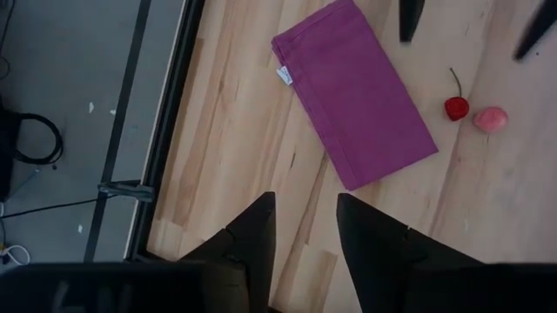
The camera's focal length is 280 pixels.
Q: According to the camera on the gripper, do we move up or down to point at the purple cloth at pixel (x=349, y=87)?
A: Looks like up.
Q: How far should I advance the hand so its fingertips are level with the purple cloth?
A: 10.7 inches.
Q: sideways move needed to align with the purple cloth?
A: For the purple cloth: 3.0 inches to the right.
